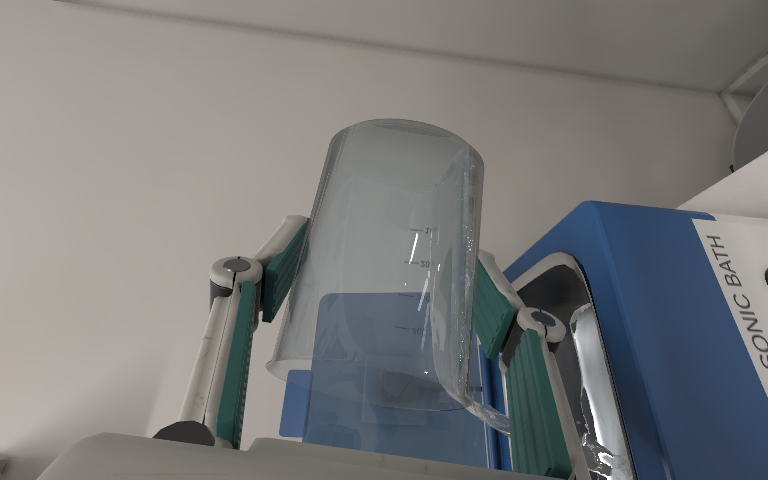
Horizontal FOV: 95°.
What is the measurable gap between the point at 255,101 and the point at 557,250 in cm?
65.9

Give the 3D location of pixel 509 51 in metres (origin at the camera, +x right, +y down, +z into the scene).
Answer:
(0.282, -0.424, 0.790)

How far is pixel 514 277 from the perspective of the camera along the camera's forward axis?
205 millimetres

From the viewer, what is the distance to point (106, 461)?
42mm

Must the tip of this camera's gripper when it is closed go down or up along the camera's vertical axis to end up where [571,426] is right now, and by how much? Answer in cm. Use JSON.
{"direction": "down", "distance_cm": 3.7}

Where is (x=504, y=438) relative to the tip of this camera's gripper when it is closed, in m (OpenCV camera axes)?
(0.067, 0.099, 0.027)

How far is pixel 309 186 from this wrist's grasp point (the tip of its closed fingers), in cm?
45.6

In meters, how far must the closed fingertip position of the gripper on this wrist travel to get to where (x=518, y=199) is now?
0.535

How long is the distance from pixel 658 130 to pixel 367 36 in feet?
2.216

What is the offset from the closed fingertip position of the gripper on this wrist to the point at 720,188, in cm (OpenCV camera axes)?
(18.9, -4.2, 2.7)

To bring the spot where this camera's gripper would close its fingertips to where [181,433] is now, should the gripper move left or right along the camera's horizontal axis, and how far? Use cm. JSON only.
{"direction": "left", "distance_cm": 3.1}

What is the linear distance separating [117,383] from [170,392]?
65 millimetres

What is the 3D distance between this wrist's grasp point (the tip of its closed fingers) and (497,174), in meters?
0.551

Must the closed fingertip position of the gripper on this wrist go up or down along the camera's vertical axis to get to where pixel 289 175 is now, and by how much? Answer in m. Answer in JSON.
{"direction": "up", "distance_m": 0.124}

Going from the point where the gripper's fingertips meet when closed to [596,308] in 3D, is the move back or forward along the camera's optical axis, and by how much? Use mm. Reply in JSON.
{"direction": "back", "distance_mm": 36}

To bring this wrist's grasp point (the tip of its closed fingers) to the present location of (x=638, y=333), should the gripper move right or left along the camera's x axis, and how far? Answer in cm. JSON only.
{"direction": "right", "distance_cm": 8.5}

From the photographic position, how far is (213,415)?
7.1 centimetres

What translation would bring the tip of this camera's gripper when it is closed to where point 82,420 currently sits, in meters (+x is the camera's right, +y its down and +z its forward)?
(-0.354, 0.198, 0.239)

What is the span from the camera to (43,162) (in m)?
0.556

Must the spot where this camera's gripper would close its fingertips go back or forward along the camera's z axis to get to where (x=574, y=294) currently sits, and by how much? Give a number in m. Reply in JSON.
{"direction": "forward", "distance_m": 0.025}
